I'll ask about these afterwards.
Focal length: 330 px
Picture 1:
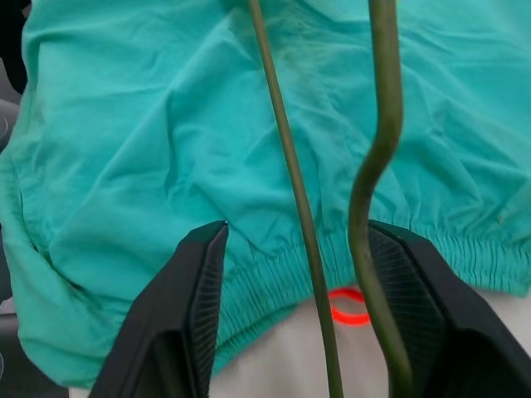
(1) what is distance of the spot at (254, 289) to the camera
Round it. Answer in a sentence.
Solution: I'd say 6 inches.
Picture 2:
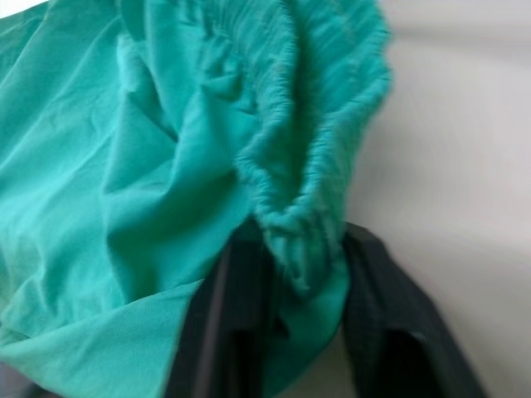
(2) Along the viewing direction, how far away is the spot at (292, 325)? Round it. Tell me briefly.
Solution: Maybe 3 inches.
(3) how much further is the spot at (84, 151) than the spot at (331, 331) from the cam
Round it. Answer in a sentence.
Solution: The spot at (84, 151) sits 3 inches further back.
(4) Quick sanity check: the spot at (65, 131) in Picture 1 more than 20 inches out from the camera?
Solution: No
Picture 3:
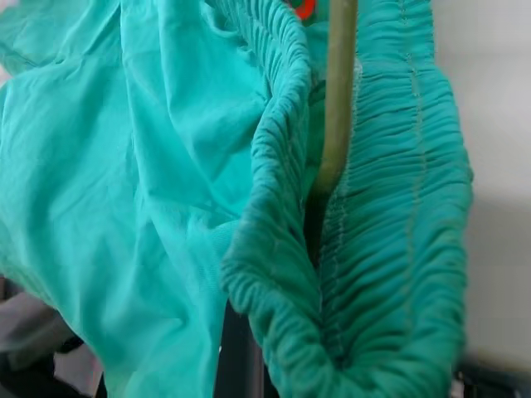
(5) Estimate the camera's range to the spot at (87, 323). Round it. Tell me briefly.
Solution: 5 inches.
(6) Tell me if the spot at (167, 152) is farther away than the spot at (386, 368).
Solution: Yes
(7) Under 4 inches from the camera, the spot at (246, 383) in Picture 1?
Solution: No
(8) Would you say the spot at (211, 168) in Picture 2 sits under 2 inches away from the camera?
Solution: No
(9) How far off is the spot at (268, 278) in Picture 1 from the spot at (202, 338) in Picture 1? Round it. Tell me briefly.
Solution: Somewhere around 4 inches.
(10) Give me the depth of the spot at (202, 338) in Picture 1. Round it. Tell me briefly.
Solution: 3 inches or so.
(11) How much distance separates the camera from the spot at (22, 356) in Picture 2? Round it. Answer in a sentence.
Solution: The camera is 4 inches from the spot at (22, 356) in Picture 2.
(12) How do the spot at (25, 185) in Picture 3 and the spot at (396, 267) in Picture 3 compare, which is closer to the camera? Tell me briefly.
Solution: Going with the spot at (396, 267) in Picture 3.
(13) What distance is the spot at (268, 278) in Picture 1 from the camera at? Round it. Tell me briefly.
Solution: Around 6 inches.
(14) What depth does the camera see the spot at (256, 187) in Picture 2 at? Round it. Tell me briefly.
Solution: Around 3 inches.
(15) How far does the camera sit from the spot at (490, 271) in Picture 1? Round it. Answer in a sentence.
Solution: The camera is 6 inches from the spot at (490, 271) in Picture 1.
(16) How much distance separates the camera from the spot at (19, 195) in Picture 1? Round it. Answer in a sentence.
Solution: It's 7 inches away.
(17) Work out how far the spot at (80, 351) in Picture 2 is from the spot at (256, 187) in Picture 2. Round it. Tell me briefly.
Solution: About 3 inches, straight-line.
